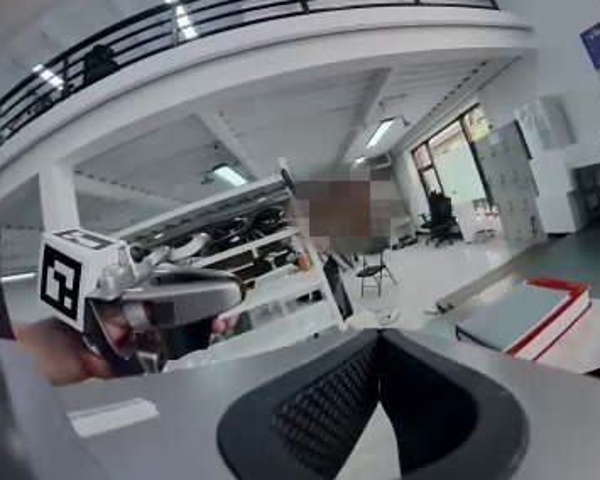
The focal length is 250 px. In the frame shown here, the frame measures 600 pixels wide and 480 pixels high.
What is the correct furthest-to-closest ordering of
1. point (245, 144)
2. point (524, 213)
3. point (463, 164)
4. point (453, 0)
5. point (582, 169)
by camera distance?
point (463, 164) → point (245, 144) → point (524, 213) → point (453, 0) → point (582, 169)

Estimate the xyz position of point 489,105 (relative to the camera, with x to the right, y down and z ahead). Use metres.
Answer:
(2.784, -2.044, 2.777)

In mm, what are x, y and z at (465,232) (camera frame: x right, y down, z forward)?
(3197, -74, 4258)

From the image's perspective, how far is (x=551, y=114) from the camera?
66.28 inches

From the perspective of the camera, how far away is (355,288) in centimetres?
467.5

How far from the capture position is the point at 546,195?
2.01 metres

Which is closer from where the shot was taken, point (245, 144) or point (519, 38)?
point (519, 38)

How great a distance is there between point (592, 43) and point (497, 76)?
4.951 ft

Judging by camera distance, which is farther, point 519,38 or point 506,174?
point 506,174

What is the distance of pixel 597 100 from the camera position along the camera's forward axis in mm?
1166

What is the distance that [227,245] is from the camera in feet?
7.06

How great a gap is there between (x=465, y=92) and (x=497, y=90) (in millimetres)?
652

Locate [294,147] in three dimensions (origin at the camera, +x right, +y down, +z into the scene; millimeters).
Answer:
(-140, -1624, 4425)

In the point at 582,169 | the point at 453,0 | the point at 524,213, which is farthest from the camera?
the point at 524,213

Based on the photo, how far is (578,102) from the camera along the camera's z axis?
1.39 m

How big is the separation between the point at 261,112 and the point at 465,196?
4289mm

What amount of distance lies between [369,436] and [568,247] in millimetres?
2817

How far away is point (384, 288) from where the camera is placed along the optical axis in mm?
4072

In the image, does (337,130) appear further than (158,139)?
Yes

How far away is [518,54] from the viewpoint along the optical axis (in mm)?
1813

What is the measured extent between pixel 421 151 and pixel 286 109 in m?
3.74

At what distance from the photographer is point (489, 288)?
197.7 cm

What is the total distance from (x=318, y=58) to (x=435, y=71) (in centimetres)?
202.3
